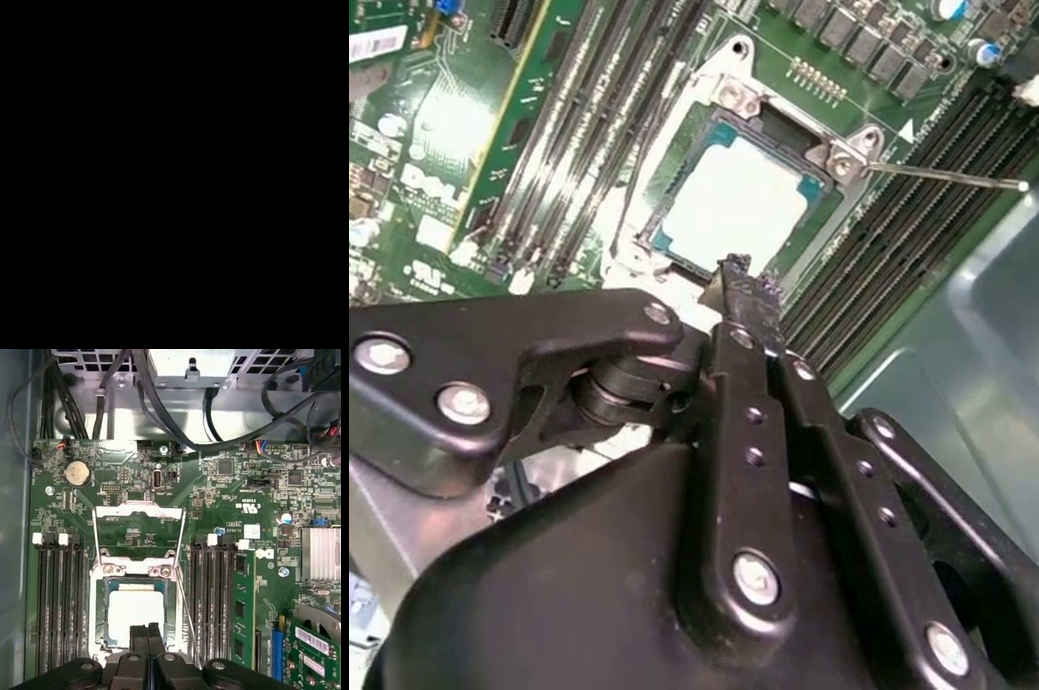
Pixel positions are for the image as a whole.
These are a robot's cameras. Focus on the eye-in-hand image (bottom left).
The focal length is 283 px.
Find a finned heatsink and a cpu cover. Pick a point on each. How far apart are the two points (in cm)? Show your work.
Finned heatsink: pixel (330, 555), depth ≈ 22.1 cm
Cpu cover: pixel (139, 507), depth ≈ 23.2 cm
Offset in the image plane ≈ 15.6 cm
Depth offset = 23.2 − 22.1 = 1.1 cm
Total distance = √(offset in the image plane² + depth offset²) = √(15.6² + 1.1²) = 15.6 cm
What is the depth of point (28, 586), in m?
0.232
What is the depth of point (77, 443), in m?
0.238
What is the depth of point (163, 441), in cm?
23.7
